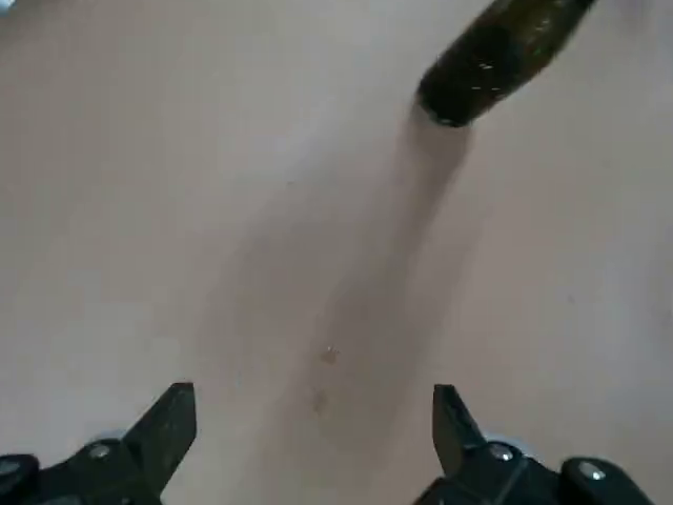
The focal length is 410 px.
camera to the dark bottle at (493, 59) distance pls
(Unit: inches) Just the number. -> 15.8
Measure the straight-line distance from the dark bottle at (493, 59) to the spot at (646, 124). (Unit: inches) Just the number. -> 16.0
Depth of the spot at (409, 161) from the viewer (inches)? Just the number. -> 19.2
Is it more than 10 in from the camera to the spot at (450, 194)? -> Yes.
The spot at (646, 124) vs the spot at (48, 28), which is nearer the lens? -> spot at (48, 28)
